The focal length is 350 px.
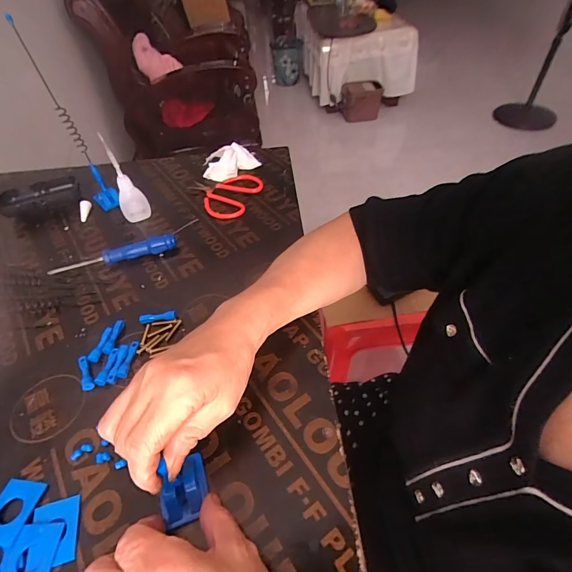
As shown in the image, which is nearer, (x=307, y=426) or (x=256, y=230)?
(x=307, y=426)

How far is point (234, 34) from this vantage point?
237.3 cm

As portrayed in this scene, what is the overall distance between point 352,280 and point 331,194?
1.80 metres

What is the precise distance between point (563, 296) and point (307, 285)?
0.19 metres

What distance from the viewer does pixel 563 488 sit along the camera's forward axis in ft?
0.58

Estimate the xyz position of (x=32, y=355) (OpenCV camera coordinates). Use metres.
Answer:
(-0.259, 0.071, 0.358)

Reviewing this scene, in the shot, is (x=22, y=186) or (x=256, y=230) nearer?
(x=256, y=230)

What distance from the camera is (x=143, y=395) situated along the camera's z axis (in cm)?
22.9

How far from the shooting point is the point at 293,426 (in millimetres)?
297

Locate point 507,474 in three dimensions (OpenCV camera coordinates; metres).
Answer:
(0.132, 0.112, 0.208)

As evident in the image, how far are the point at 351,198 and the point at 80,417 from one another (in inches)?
78.87

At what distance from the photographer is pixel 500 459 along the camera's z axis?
8.44 inches

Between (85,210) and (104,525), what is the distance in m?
0.42

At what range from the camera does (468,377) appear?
0.25 metres

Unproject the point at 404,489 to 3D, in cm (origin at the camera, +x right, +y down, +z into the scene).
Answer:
(10.0, 17.2, 29.7)

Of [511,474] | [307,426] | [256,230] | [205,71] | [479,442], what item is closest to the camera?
[511,474]

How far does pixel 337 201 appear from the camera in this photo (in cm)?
205.9

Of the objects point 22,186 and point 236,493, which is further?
point 22,186

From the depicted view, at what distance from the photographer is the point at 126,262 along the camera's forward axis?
441mm

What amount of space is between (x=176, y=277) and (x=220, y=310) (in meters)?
0.15

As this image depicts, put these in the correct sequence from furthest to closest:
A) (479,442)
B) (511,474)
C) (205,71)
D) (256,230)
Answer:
1. (205,71)
2. (256,230)
3. (479,442)
4. (511,474)

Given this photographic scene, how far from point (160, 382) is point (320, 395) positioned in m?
0.15

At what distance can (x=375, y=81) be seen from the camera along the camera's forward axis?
2324mm
